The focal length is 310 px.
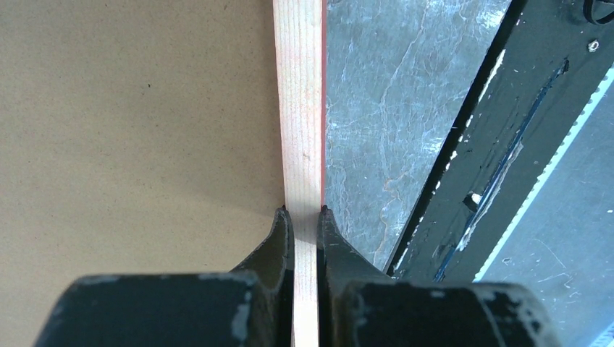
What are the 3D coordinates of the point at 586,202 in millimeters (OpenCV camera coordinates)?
(323, 33, 365)

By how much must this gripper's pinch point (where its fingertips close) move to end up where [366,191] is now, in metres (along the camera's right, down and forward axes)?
(0.053, -0.003, 0.145)

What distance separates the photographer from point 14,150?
216mm

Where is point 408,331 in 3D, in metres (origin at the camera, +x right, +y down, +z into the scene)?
(0.009, 0.015, 0.030)

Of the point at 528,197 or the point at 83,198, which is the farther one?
the point at 528,197

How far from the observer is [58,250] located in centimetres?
26.1

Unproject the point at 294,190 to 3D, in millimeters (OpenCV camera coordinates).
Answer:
(-8, 7, 133)

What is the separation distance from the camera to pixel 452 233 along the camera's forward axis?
34.5 cm

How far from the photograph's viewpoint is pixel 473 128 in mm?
283

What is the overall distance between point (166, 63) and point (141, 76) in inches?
0.76

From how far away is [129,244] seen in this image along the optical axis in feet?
0.891

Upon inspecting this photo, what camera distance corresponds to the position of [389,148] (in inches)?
10.90

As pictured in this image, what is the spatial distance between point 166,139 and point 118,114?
0.114 feet

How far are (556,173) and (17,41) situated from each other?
0.465m

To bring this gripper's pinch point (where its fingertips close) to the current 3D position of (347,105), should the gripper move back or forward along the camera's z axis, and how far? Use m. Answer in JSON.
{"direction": "forward", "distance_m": 0.100}

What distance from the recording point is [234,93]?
0.227 meters

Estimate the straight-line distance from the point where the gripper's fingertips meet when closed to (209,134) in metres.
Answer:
0.127

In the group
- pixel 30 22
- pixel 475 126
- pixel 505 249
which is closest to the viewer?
pixel 30 22

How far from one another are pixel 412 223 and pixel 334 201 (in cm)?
9.5

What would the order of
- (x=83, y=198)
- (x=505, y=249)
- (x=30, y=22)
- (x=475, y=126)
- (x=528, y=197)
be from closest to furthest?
(x=30, y=22) < (x=83, y=198) < (x=475, y=126) < (x=528, y=197) < (x=505, y=249)

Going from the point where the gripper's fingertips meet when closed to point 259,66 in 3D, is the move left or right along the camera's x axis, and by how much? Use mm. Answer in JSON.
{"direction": "left", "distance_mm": 35}

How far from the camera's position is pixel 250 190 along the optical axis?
0.882ft

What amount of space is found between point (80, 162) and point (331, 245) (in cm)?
22.3

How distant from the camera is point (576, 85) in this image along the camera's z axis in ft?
0.916

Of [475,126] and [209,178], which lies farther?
[475,126]

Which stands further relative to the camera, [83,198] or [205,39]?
[83,198]

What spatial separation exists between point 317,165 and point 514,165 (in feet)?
0.900
